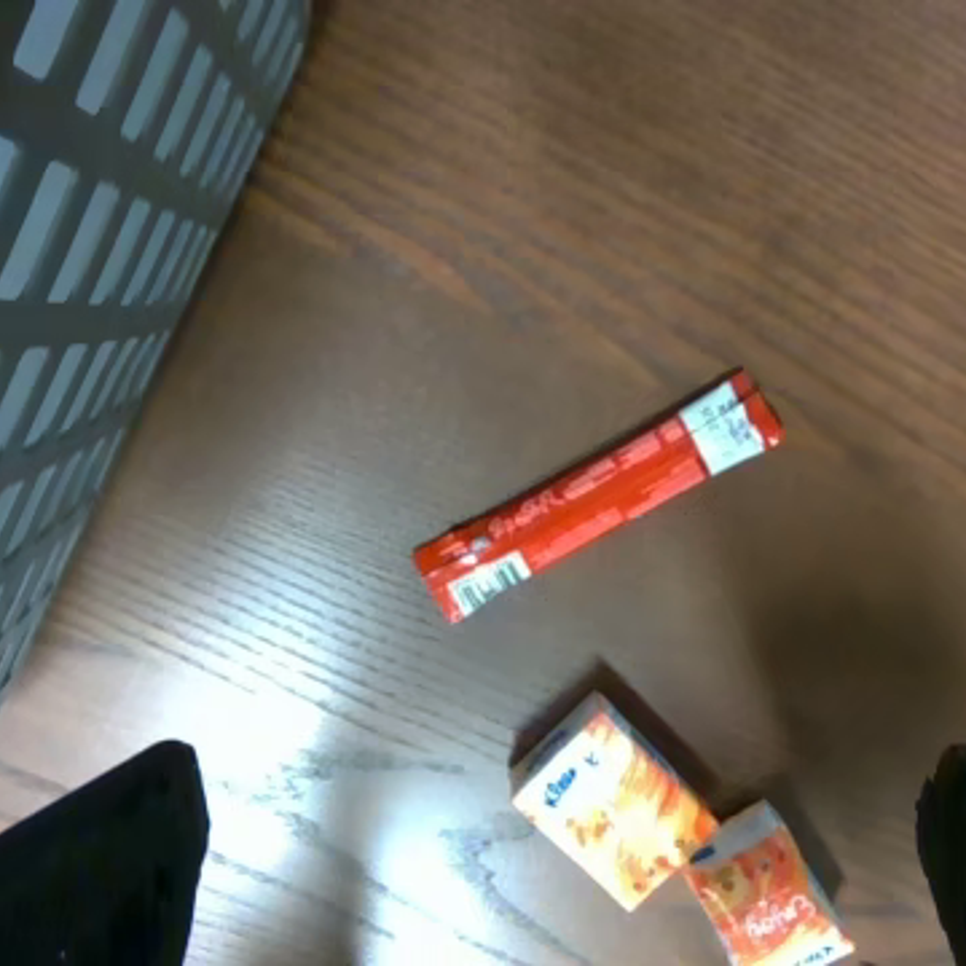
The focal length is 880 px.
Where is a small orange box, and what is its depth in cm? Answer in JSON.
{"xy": [607, 800], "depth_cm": 35.6}
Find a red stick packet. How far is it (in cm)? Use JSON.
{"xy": [720, 430], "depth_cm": 35.8}
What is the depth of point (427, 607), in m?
0.36
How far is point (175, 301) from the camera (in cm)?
28.2
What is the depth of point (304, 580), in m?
0.36
